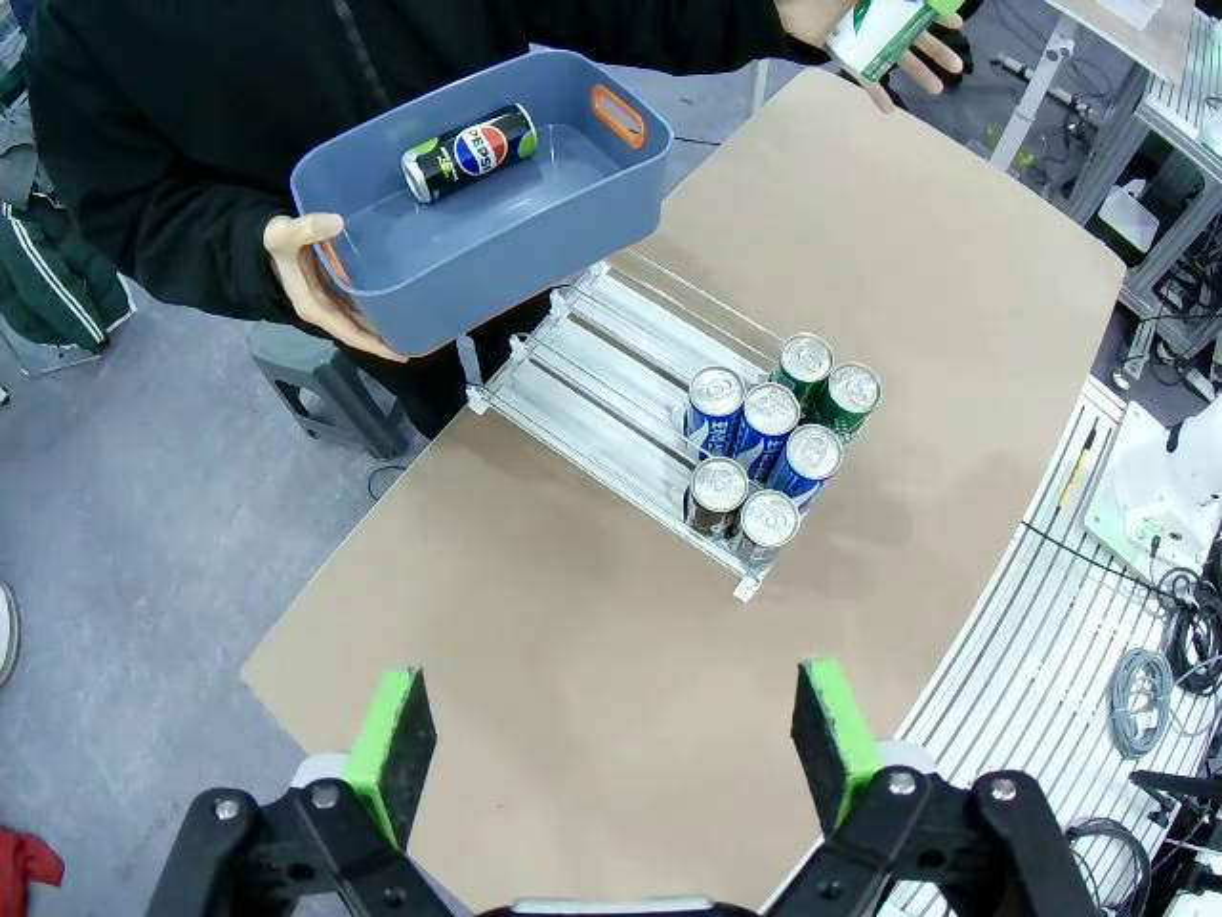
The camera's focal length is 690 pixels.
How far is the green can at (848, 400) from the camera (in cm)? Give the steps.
Physical span ≈ 4.8 cm
Edge pixels: (825, 386), (870, 413)
Apparent span = sqrt((870 - 825)^2 + (413 - 386)^2) = 52 px
Depth = focal length * physical span / apparent span = 690 * 4.8 / 52 = 63.7 cm
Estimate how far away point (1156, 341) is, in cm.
169.9
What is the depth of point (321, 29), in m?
0.480
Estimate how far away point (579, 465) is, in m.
0.745
